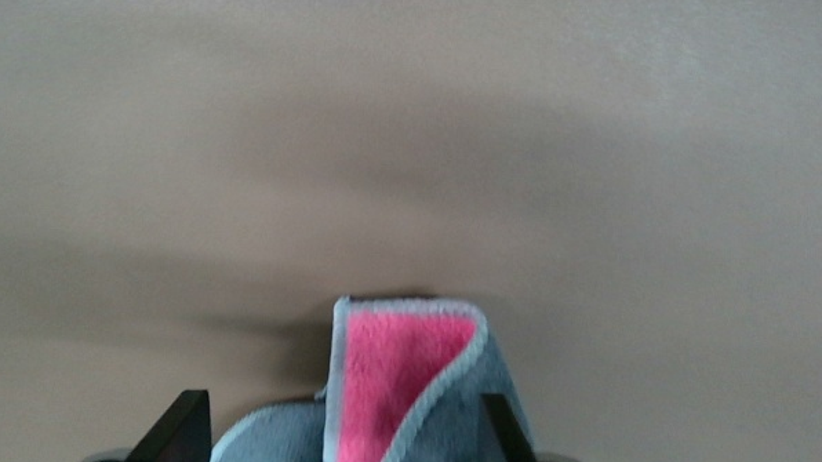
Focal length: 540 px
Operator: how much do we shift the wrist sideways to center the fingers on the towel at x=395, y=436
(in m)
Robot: Right by 0.015 metres
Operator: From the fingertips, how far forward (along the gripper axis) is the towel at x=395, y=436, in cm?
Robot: Approximately 1.7 centimetres
